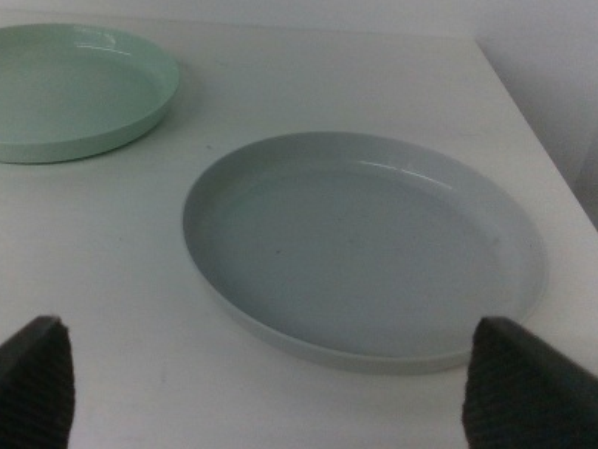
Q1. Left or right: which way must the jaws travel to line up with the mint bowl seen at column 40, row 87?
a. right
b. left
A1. b.

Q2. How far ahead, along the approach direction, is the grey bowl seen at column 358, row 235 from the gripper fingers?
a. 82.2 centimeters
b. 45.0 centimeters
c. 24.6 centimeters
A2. c.

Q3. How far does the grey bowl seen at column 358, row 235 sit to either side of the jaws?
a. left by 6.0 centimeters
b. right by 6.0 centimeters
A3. b.

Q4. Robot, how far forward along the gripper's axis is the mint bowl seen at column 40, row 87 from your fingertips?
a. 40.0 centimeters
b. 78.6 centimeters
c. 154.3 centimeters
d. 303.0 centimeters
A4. a.

